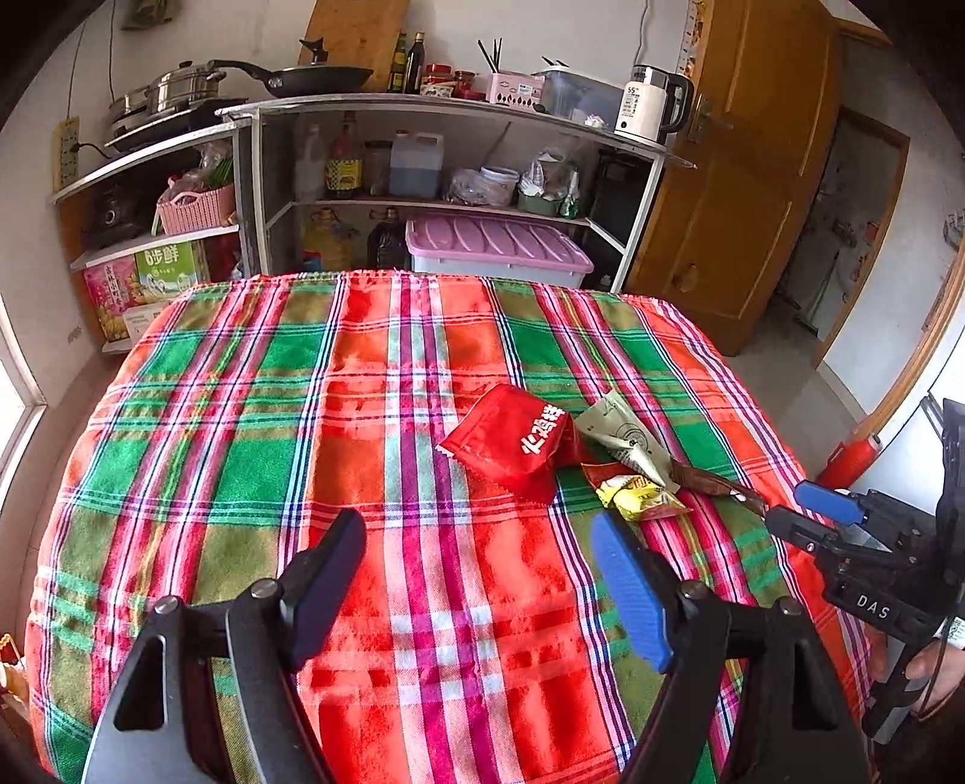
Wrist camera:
<question>depth check: the yellow wrapper at pixel (640, 498) vs the long brown wrapper at pixel (712, 483), which is farther
(A) the yellow wrapper (B) the long brown wrapper</question>
<answer>(B)</answer>
<question>The metal shelf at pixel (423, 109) is how far from the camera?
(A) 290.2 cm (B) 139.0 cm (C) 66.6 cm</question>
<answer>(C)</answer>
<question>Which is closer to where the photo was taken from, the wooden door or the plaid tablecloth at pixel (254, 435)?
(A) the wooden door (B) the plaid tablecloth</question>
<answer>(B)</answer>
<question>From this photo, how wide is the red snack packet?
(A) 6.0 cm (B) 3.1 cm</question>
<answer>(A)</answer>
<question>I need to know which is nearer the camera, the pink-lidded storage box or the red snack packet.
(A) the red snack packet (B) the pink-lidded storage box</question>
<answer>(A)</answer>
<question>What is the distance between the red snack packet at pixel (513, 447) and the metal shelf, measured point to point?
(A) 233.0 cm (B) 56.7 cm (C) 145.5 cm (D) 90.8 cm</question>
<answer>(D)</answer>
